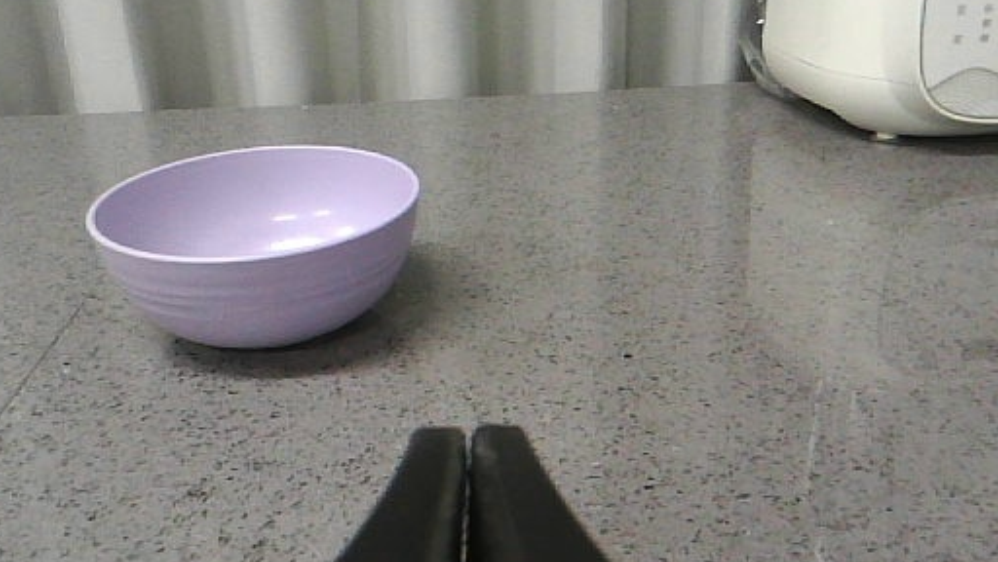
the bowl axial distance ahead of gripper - 33 centimeters
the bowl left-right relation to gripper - Left
